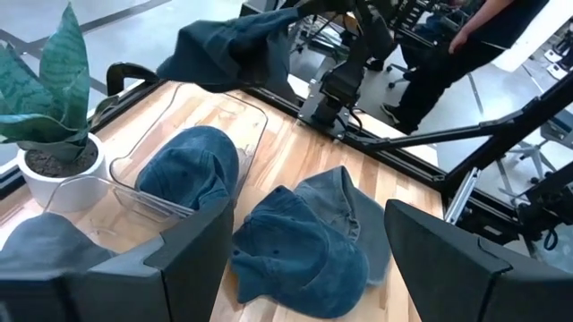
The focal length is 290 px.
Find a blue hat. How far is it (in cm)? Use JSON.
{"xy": [188, 175], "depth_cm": 44.8}
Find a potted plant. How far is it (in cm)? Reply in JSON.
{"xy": [45, 124], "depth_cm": 28.8}
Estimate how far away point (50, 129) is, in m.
0.30
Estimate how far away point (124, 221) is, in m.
0.44
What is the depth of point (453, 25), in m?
1.52
